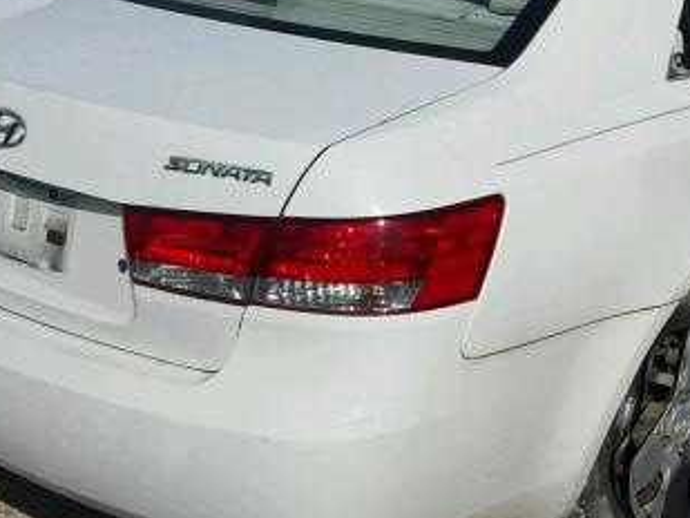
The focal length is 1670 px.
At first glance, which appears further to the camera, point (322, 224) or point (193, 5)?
point (193, 5)

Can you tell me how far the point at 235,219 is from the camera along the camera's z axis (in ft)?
9.18

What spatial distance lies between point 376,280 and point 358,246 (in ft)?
0.22

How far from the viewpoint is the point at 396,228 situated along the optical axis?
2.76 meters

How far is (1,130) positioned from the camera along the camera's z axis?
3.10m

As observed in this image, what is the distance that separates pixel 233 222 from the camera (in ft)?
9.18

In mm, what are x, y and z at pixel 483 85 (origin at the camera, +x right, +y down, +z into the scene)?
(251, -314, 3012)

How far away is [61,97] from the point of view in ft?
10.0

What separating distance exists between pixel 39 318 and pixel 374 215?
2.40 feet

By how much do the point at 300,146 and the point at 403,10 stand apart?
2.43 ft

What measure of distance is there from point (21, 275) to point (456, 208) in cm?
86

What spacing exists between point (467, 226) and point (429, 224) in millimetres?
79

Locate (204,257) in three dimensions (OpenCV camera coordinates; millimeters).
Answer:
(-236, -2, 2838)

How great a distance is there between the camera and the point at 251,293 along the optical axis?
2814 millimetres

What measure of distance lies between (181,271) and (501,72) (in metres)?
0.70

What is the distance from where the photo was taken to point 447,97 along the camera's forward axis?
9.73 feet

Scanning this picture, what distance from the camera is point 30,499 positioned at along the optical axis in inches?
153

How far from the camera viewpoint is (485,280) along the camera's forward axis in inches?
112

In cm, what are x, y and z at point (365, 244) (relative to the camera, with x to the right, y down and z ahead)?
(3, -2, 275)

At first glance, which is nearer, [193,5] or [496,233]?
[496,233]
